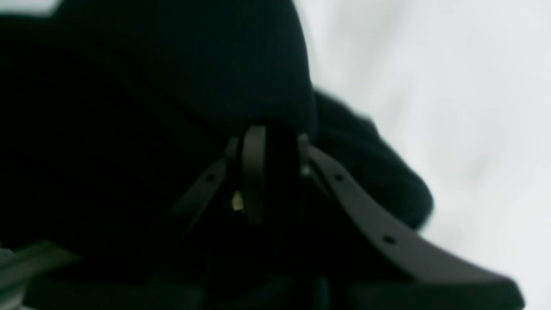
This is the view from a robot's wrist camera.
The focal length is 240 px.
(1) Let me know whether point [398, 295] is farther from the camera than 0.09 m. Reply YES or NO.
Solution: NO
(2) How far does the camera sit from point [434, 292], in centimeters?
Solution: It's 3.9 cm away.
